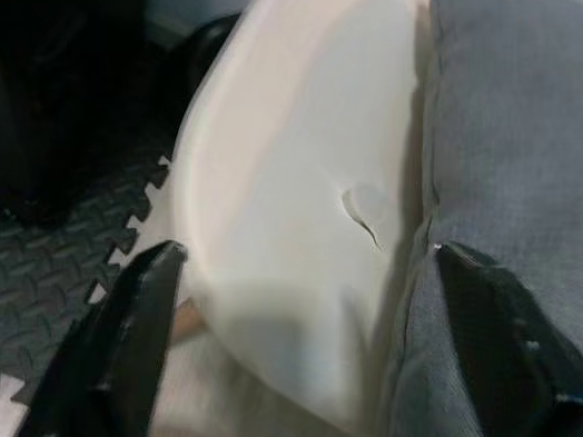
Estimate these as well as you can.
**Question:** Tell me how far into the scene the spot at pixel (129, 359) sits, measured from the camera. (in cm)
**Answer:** 7.7 cm

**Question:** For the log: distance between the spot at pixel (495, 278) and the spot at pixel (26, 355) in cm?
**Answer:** 61.1 cm

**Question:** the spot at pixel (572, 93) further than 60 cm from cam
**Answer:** No

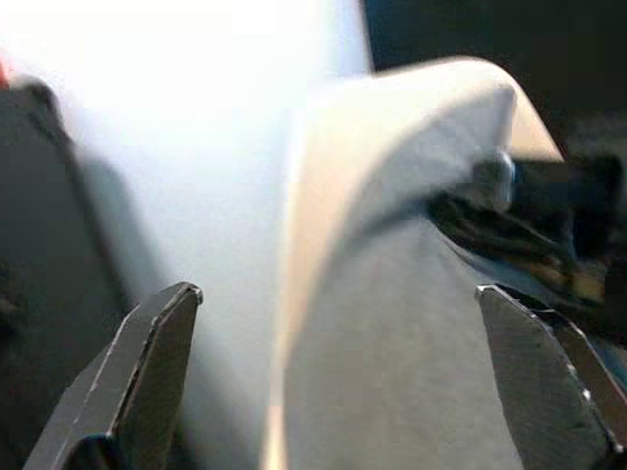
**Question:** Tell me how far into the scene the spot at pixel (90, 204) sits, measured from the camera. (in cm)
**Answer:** 57.8 cm

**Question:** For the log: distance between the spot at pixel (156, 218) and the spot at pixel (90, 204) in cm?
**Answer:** 8.6 cm

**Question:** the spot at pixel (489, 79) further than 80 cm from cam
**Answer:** No

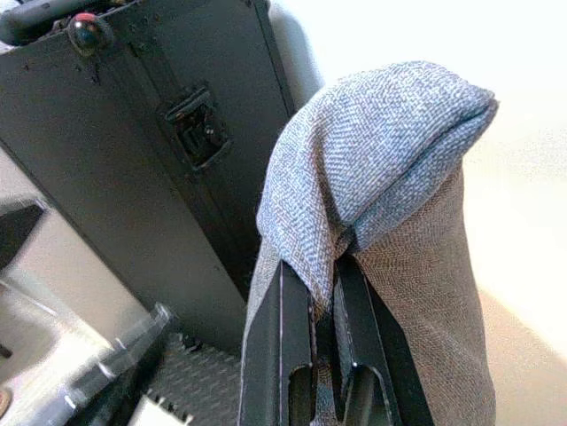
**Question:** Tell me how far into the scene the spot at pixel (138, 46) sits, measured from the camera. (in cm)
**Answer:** 39.2 cm

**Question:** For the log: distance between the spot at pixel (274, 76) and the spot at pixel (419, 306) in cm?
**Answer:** 57.6 cm

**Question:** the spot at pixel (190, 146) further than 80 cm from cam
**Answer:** No

